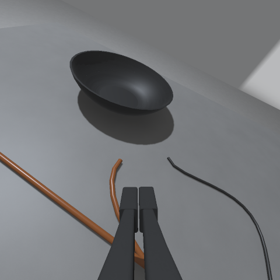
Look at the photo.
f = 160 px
- what depth is the surface at 227,110 at
A. 476mm
B. 820mm
C. 1415mm
- A
- i need the depth for the bowl seen at 120,83
A. 631mm
B. 201mm
C. 1118mm
D. 356mm
- D
- Report the depth value at the surface at 166,162.
A. 252mm
B. 133mm
- A
- 530mm: is the surface at 269,215 farther than that from the camera?
A. Yes
B. No
- B
